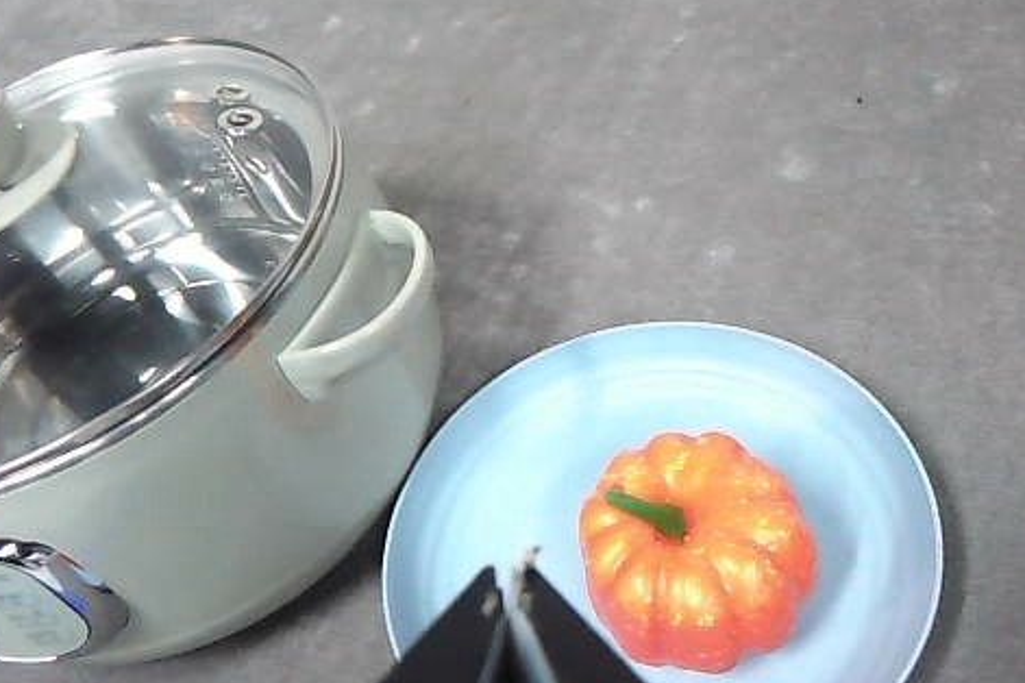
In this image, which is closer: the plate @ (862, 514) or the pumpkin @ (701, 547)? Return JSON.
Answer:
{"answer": "pumpkin"}
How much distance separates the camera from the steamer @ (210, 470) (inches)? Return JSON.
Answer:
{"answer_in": 12.7}
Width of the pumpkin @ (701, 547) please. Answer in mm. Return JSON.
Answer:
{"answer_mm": 74}
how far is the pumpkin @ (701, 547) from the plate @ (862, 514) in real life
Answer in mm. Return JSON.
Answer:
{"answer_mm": 83}
